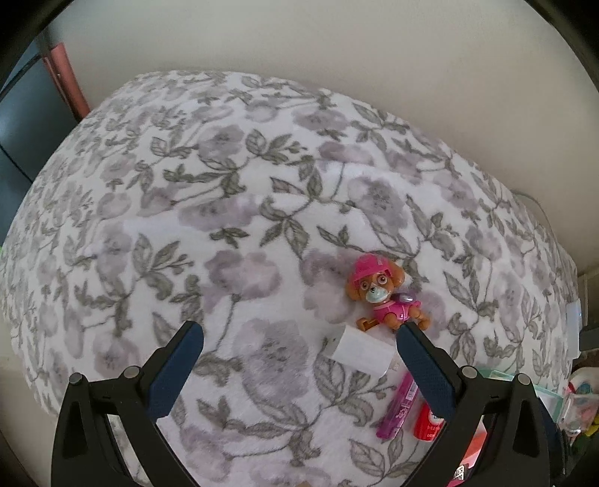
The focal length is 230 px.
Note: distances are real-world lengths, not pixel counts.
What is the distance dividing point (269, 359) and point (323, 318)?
0.057 meters

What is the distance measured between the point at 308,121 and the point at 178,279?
0.253m

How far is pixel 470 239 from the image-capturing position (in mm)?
223

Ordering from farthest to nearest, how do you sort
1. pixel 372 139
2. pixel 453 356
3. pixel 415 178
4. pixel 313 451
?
pixel 372 139 > pixel 415 178 > pixel 453 356 > pixel 313 451

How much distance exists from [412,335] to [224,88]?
439 millimetres

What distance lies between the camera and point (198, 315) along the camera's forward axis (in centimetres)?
18.4

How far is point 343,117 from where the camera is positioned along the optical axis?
28.2 cm

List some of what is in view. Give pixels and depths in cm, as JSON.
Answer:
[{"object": "blanket", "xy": [224, 224], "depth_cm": 21.4}, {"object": "toy dog", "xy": [383, 297], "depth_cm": 16.8}, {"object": "white charger", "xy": [359, 350], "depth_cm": 14.3}]

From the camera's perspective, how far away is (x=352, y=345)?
14.4 centimetres

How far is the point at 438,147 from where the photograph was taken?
0.905 ft

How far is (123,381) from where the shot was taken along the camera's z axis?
5.4 centimetres

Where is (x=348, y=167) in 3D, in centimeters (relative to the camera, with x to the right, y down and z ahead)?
(5.7, -10.2, 24.4)

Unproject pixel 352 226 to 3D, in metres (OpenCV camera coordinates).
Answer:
(0.052, -0.030, 0.215)

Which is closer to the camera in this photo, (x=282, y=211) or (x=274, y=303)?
(x=274, y=303)

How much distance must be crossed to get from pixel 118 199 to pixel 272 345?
261mm

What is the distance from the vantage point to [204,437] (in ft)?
0.474

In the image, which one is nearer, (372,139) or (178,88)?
(372,139)

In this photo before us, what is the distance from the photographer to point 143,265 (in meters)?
0.195
